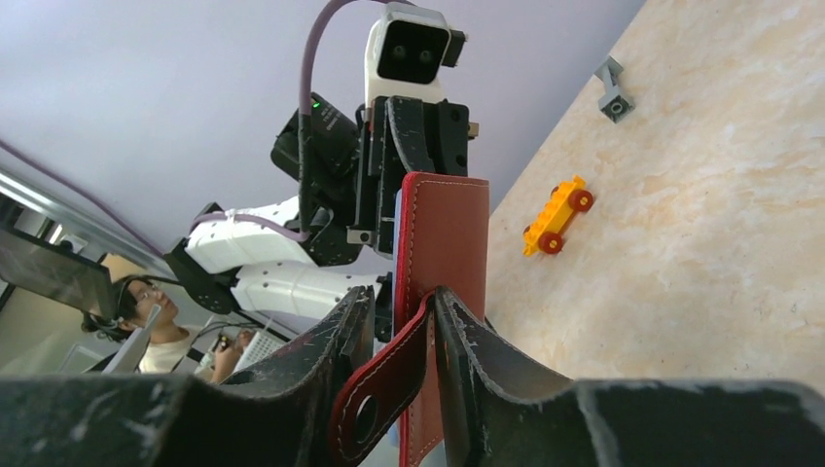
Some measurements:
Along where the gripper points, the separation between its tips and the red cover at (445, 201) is 0.025 m.
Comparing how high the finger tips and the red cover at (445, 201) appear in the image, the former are lower.
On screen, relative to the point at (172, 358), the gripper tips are higher.
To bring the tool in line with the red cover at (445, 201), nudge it right.
